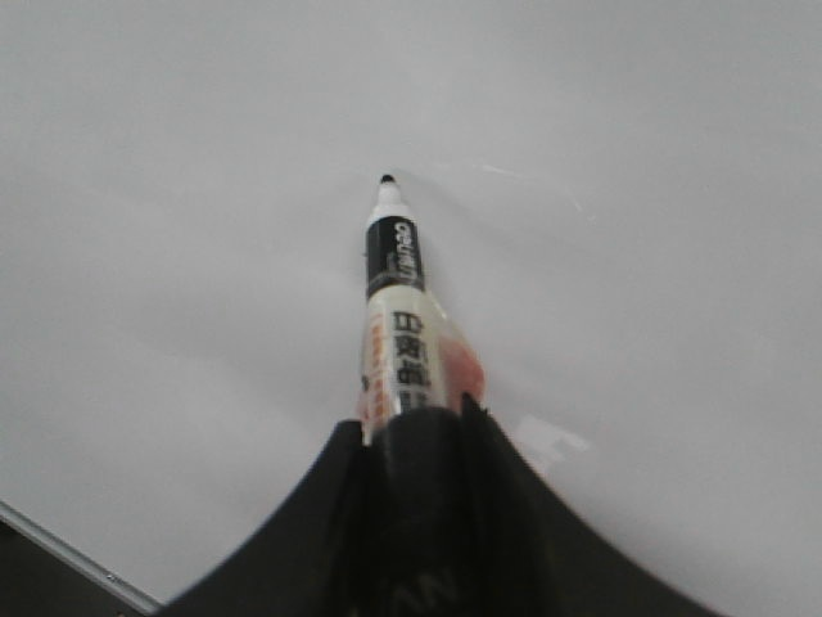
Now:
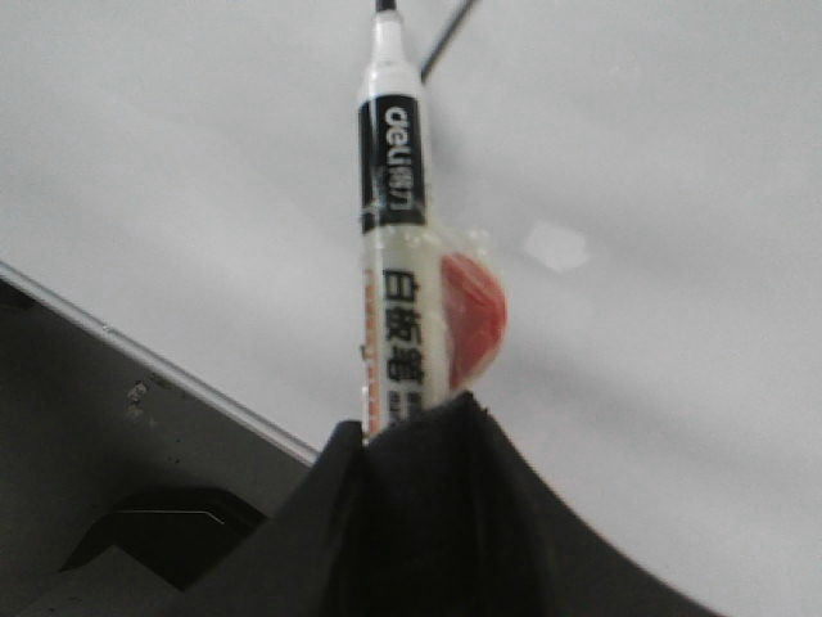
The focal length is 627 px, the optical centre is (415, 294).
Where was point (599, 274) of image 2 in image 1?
hidden
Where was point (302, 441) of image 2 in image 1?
out of view
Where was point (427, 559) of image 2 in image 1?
on the gripper
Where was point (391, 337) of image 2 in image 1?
moved
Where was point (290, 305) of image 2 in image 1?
hidden
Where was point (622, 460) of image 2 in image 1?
out of view
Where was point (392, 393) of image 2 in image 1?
moved
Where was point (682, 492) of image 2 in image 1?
out of view
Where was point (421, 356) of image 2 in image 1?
moved
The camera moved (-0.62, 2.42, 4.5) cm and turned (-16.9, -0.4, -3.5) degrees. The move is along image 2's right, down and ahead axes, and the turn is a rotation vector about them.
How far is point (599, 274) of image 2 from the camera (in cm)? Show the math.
In image 1: hidden, so can't triangulate
Depth: about 21.7 cm
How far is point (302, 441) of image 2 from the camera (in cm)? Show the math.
In image 1: out of view, so can't triangulate
Depth: about 32.4 cm
